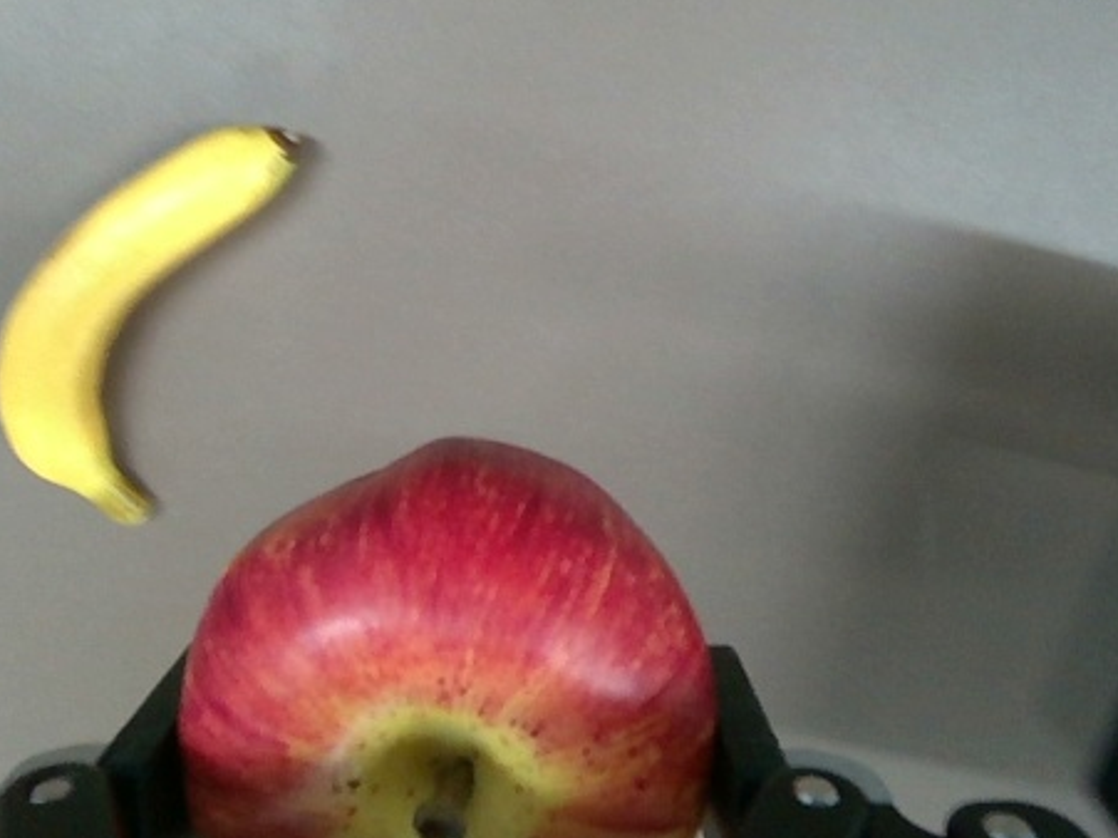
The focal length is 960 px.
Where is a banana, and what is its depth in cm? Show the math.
Pixel: (105, 313)
Endpoints: (50, 483), (193, 140)
Size in the image = √((193 − 50)² + (483 − 140)²) = 372 px
Actual size ≈ 16.4 cm
Depth = focal length × actual size / size in the image = 960 × 16.4 / 372 = 42.3 cm
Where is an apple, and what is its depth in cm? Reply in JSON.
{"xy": [447, 697], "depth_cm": 11.0}
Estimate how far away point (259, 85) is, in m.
0.409
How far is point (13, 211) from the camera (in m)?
0.417
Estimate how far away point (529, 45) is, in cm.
40.8
